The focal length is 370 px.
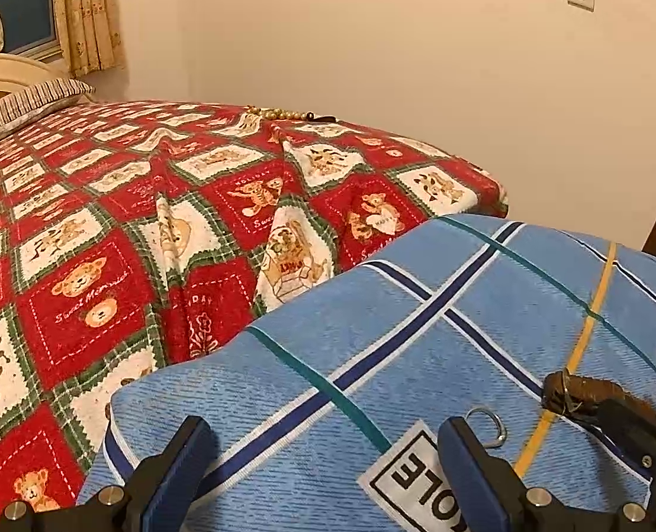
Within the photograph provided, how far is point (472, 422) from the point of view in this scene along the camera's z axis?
133 mm

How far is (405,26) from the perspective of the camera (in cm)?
109.4

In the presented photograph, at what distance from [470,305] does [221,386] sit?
13.1 centimetres

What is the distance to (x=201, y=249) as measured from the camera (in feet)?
0.723

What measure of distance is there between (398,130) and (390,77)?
0.716 ft

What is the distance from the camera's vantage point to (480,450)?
0.282ft

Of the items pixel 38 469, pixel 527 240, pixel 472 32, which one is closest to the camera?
pixel 38 469

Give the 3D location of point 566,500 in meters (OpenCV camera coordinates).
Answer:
(0.102, 0.092, 0.104)

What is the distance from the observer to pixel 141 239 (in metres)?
0.221

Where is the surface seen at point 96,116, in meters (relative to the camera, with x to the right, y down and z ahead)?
(-0.598, -0.426, 0.767)

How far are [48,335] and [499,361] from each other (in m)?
0.246

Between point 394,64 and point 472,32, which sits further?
point 394,64

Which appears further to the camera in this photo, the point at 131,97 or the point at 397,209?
the point at 131,97

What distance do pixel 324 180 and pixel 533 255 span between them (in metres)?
0.177

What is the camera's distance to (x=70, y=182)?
0.383 m

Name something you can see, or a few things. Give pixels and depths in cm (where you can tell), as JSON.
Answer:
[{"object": "ring", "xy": [491, 428]}, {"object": "red quilt", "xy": [83, 249], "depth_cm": 22.3}]

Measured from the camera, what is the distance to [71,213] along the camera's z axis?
279 mm

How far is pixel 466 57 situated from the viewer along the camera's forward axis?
1038 mm
